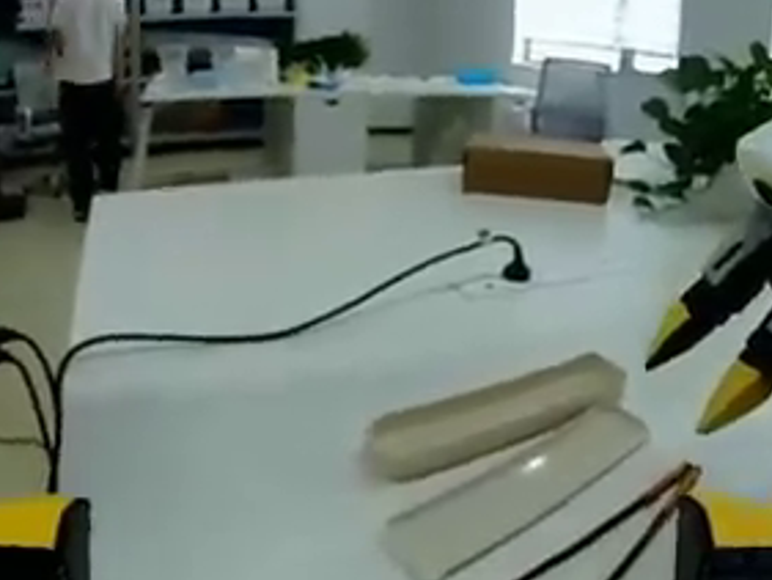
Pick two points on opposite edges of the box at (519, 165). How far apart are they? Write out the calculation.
Physical span ≈ 29.5 cm
Edge pixels: (465, 160), (610, 174)
Apparent span = √((610 - 465)² + (174 - 160)²) = 146 px
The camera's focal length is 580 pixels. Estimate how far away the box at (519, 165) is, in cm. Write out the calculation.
Distance = focal length · physical span / apparent span = 580 · 29.5 / 146 = 117.2 cm
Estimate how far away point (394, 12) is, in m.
5.701
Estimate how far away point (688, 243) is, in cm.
92.6
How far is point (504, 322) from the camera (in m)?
0.637
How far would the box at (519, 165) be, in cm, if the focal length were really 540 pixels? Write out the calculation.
Distance = focal length · physical span / apparent span = 540 · 29.5 / 146 = 109.1 cm
